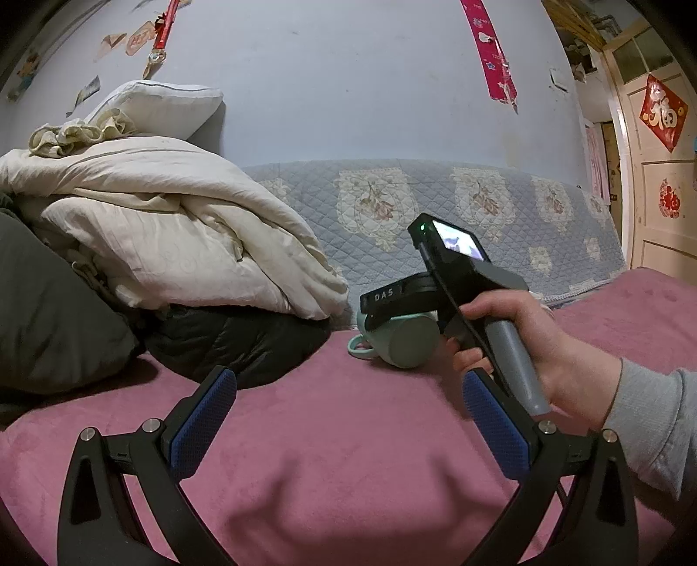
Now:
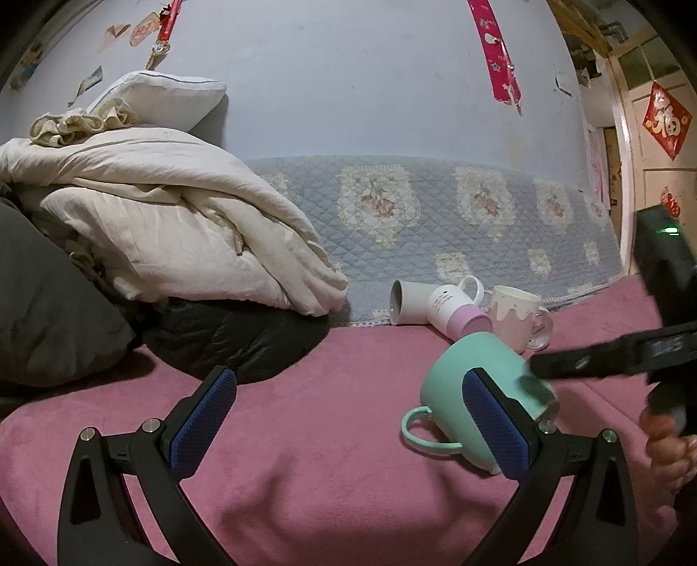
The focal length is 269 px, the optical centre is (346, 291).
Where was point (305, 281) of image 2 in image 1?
[304, 285]
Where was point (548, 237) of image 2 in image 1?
[547, 235]
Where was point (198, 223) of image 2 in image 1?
[198, 230]
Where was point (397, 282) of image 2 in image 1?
hidden
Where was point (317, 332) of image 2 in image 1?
[317, 336]
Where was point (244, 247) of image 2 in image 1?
[244, 253]
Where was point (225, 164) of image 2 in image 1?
[223, 171]
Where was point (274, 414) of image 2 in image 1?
[274, 417]
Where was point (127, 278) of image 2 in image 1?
[128, 286]
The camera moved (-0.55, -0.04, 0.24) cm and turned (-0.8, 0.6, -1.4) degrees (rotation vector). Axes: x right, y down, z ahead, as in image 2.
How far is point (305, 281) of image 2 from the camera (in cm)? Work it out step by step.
Match in image 1: (304, 285)
Lens distortion: small
Corrected for the turn = (304, 285) rotated by (0.8, -0.6, 1.4) degrees = (301, 280)
Parallax in x = 301 − 305 = -4 px, too small to triangulate
Estimated depth ≈ 36.9 cm
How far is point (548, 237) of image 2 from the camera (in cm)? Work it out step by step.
Match in image 1: (547, 235)
Lens distortion: too large to triangulate
Estimated depth ≈ 61.3 cm
